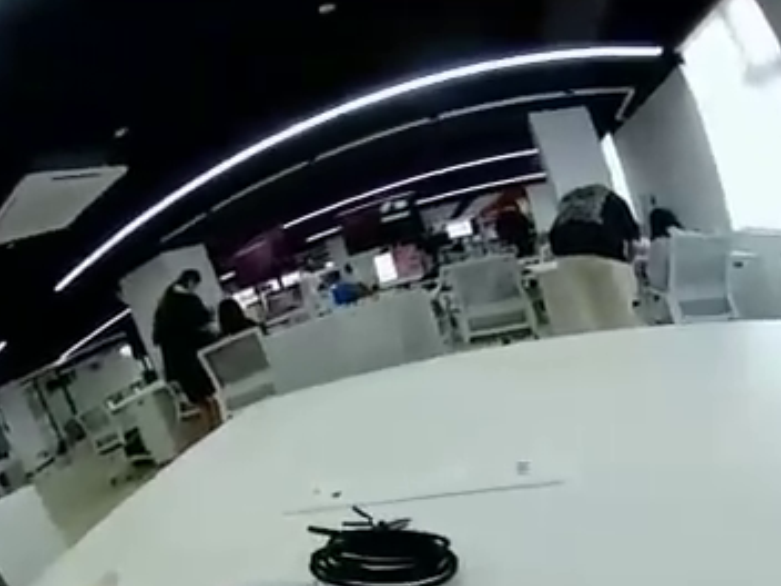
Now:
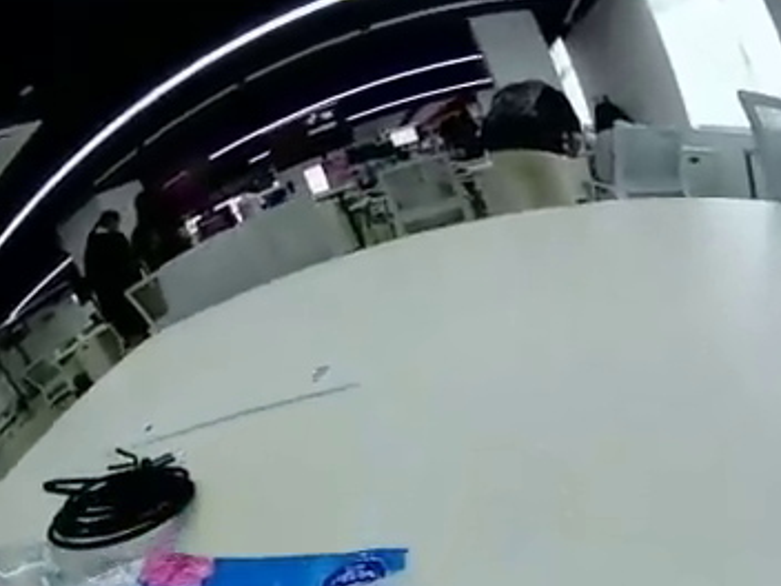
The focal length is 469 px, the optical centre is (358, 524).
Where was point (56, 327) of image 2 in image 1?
[103, 377]
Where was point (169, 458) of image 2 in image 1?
[403, 524]
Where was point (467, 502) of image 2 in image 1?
[697, 572]
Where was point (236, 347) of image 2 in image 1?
[395, 430]
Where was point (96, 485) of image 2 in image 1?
[339, 536]
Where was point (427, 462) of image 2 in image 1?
[658, 546]
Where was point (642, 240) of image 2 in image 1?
[735, 372]
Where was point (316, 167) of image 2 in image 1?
[385, 254]
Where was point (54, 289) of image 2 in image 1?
[108, 339]
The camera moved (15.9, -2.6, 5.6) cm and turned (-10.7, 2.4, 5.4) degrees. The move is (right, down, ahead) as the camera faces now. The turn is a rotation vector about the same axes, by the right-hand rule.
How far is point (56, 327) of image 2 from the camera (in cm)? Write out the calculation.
Match in image 1: (103, 377)
Lens distortion: too large to triangulate
Depth ≈ 428.5 cm
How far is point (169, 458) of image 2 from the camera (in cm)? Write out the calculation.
Match in image 1: (403, 524)
Lens distortion: too large to triangulate
Depth ≈ 33.9 cm
